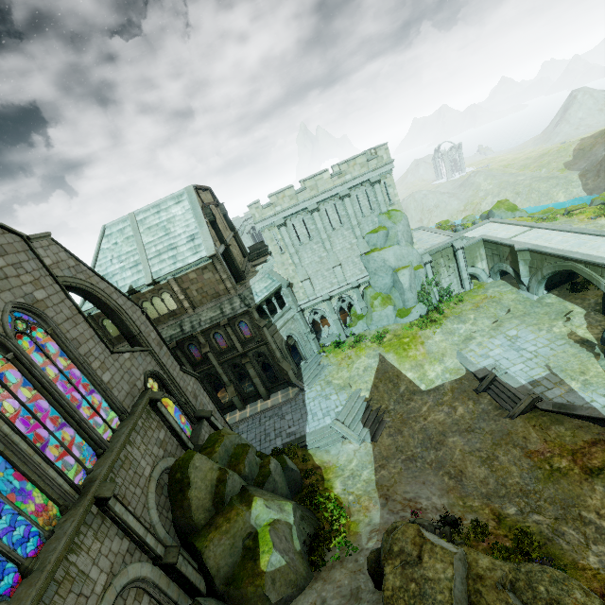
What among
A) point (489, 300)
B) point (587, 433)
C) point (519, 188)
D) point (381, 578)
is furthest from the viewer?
point (519, 188)

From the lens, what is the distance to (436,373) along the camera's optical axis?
80.5 ft

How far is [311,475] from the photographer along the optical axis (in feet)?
68.4

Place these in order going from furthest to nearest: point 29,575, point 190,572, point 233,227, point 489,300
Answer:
point 233,227
point 489,300
point 190,572
point 29,575

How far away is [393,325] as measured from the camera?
30.6m

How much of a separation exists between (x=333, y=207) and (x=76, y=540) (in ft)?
89.7

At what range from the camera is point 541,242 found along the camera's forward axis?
85.2 feet

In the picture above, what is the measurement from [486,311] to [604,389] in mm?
11174

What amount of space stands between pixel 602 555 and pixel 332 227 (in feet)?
94.8

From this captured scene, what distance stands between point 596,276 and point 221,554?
28.1 m

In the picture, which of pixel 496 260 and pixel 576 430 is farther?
pixel 496 260

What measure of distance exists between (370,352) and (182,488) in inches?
756

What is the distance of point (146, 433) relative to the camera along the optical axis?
15.4 metres

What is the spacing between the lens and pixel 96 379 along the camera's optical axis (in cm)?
1405

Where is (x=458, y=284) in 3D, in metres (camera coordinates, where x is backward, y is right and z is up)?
(-32.47, 16.79, 1.98)

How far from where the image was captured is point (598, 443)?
16297 mm

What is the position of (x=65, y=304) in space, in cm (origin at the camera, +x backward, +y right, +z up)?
(-1424, -1115, -11)

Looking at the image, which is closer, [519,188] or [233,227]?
[233,227]

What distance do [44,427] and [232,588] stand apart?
9.82 meters

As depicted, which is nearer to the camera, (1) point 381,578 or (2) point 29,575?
(2) point 29,575

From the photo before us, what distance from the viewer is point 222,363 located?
28344 millimetres

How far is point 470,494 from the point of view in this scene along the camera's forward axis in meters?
17.0

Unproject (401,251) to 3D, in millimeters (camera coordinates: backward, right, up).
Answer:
(-29234, 9547, 4888)
